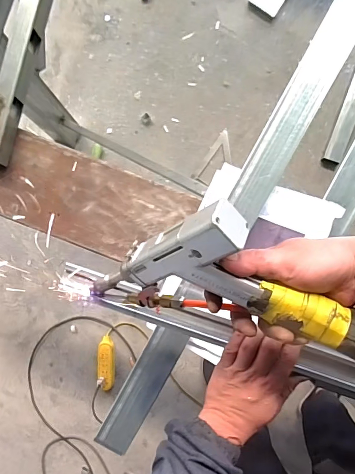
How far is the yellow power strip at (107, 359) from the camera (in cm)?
130.2
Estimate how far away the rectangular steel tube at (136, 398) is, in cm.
61.4
